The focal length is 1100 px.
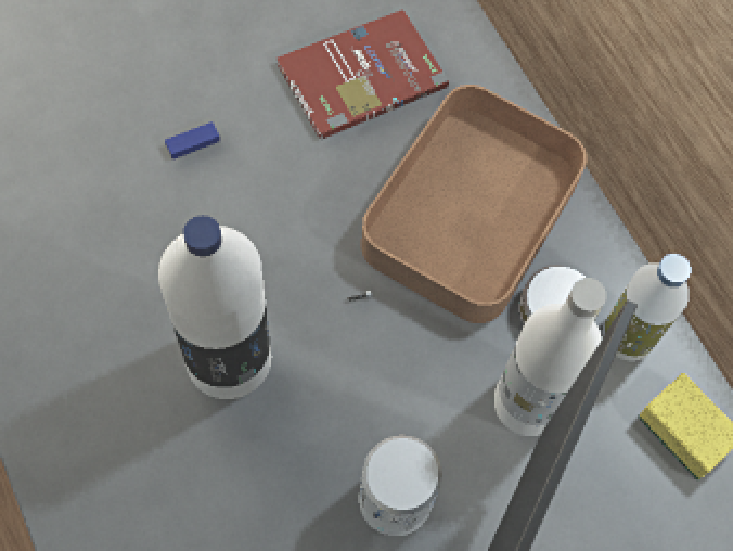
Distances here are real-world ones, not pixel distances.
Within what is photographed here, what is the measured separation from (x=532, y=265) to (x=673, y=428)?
0.793 ft

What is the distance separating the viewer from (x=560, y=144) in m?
1.283

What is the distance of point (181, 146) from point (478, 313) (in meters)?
0.392

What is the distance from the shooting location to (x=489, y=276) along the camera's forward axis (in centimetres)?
124.0

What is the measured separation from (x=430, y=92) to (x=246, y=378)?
0.428m

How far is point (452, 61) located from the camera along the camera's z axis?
1358 mm

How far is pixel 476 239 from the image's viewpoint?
125.8 centimetres

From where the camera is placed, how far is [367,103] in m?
1.313

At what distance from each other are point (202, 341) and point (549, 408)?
0.339 metres

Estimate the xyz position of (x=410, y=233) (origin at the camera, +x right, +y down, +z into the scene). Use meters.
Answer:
(0.051, -0.048, 1.258)

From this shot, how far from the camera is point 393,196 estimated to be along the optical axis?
1.276 metres

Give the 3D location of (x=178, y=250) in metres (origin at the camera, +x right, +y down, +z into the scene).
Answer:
(-0.156, -0.022, 0.945)

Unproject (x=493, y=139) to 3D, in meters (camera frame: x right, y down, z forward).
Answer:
(0.152, -0.162, 1.312)

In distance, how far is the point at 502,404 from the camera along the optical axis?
3.766ft

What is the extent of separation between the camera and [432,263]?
124.4cm

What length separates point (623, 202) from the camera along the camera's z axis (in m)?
1.743

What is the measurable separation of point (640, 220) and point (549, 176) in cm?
47.1
